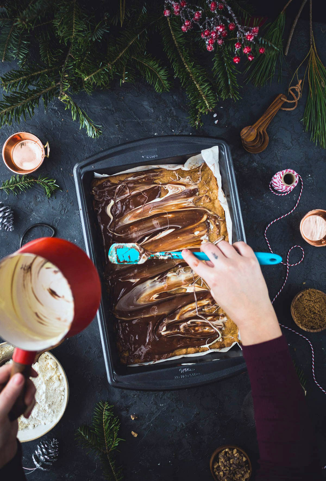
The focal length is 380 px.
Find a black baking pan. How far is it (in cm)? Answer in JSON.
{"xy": [96, 252], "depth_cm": 60.0}
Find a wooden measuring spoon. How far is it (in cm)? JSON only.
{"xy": [261, 122], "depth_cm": 66.8}
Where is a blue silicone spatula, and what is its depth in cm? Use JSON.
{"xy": [144, 255], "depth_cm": 57.9}
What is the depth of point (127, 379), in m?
0.579
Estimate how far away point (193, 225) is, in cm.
64.1
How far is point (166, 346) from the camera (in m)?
0.632
